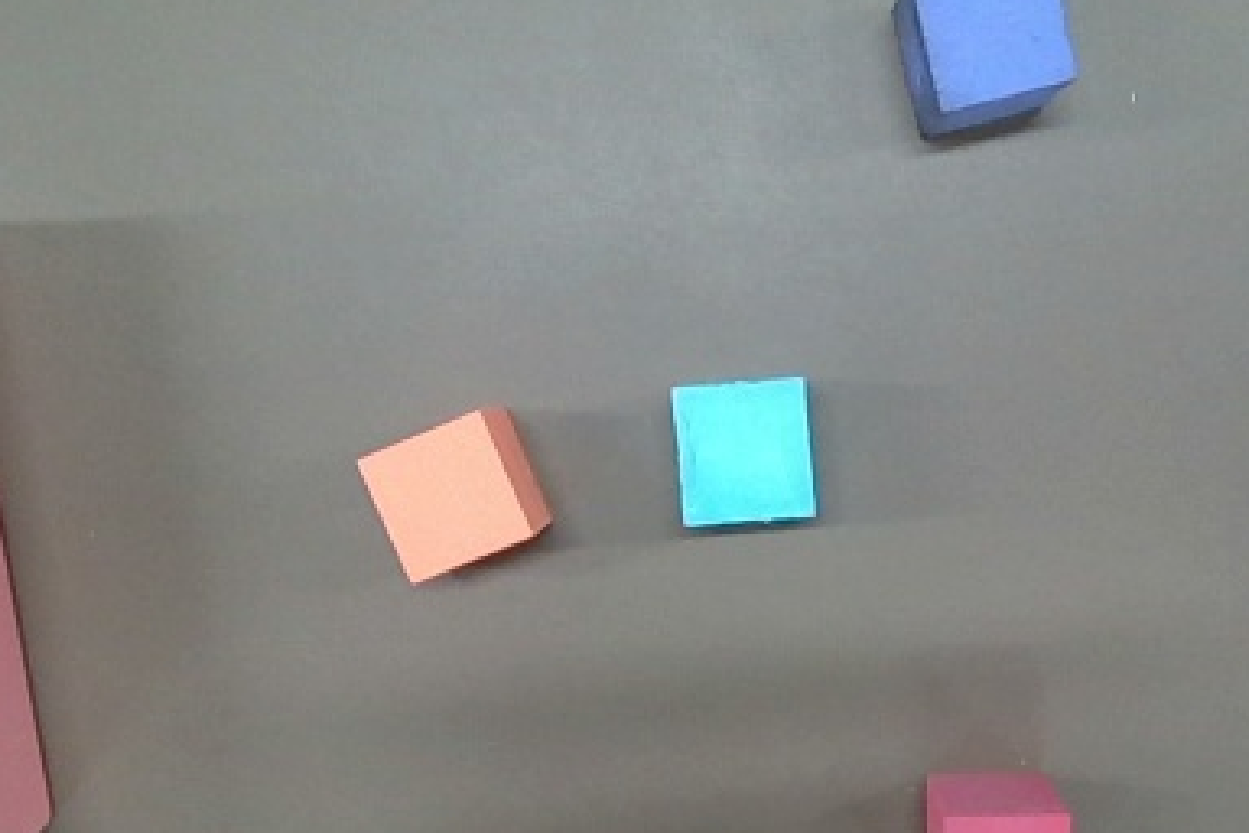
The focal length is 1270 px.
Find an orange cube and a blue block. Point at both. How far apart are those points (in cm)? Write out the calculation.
Orange cube: at (456, 492), depth ≈ 55.2 cm
Blue block: at (977, 21), depth ≈ 52.1 cm
Offset in the image plane ≈ 29.5 cm
Depth offset = 55.2 - 52.1 = 3.1 cm
Straight-line distance = √(offset in the image plane² + depth offset²) = √(29.5² + 3.1²) = 29.7 cm
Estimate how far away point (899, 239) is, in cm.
59.2
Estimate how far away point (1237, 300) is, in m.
0.596
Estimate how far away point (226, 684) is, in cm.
62.9
